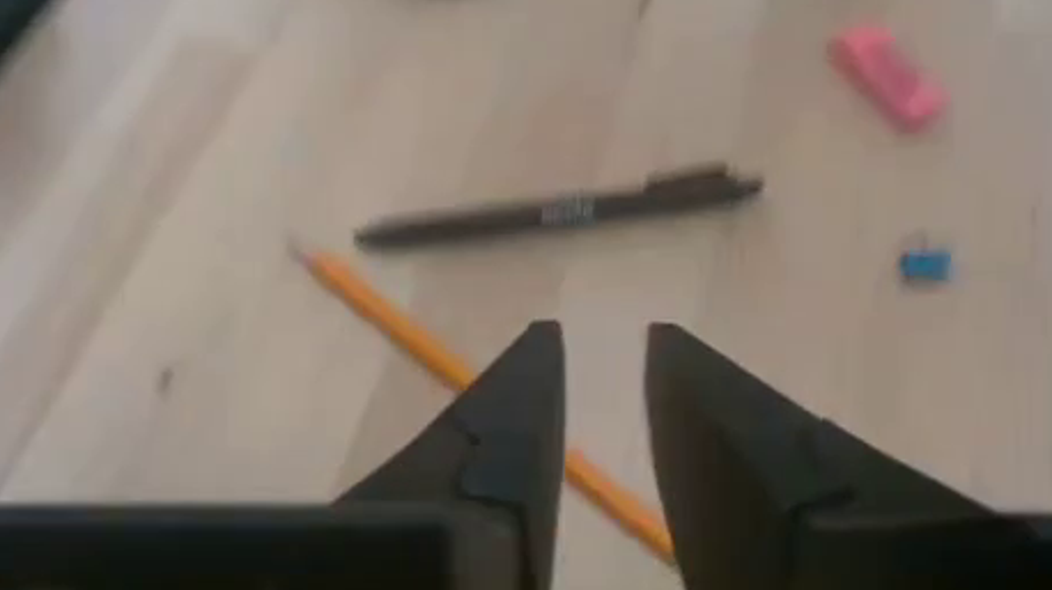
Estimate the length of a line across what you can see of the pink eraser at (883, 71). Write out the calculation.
Real span ≈ 4.8 cm
Endpoints: (848, 33), (929, 121)
Span in the image = √((929 - 848)² + (121 - 33)²) = 120 px
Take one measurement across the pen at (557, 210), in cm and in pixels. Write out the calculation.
Real span ≈ 14.3 cm
Endpoints: (357, 243), (756, 179)
Span in the image = √((756 - 357)² + (243 - 179)²) = 404 px
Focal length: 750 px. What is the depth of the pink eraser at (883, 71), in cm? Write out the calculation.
Depth = focal length · real span / span in the image = 750 · 4.8 / 120 = 30.0 cm
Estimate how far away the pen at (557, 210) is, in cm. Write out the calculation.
Depth = focal length · real span / span in the image = 750 · 14.3 / 404 = 26.5 cm
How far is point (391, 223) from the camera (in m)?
0.26
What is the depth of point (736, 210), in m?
0.27
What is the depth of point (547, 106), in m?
0.29
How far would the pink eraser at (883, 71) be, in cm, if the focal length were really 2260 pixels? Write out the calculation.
Depth = focal length · real span / span in the image = 2260 · 4.8 / 120 = 90.4 cm
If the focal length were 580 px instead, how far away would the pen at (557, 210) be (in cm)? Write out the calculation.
Depth = focal length · real span / span in the image = 580 · 14.3 / 404 = 20.5 cm
